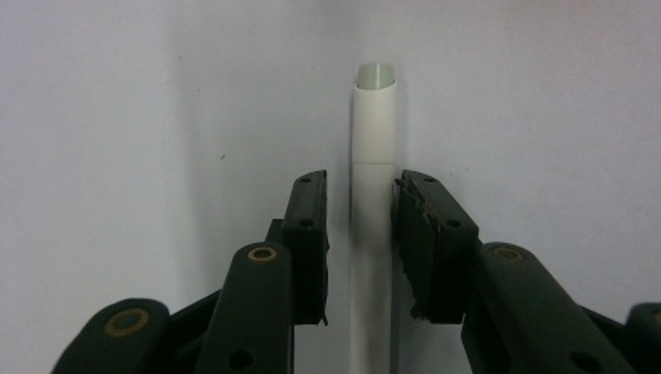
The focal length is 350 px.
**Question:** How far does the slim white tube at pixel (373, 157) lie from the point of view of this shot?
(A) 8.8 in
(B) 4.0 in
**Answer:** B

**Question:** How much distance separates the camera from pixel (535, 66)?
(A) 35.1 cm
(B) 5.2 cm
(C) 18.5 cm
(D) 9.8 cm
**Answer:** D

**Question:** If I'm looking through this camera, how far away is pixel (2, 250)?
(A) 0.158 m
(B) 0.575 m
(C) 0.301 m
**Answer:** A

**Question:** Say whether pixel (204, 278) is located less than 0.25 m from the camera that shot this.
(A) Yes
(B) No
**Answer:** A

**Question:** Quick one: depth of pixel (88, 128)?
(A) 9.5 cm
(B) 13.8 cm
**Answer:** B

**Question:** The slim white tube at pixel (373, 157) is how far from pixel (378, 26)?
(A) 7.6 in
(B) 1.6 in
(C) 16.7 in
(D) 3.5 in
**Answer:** B

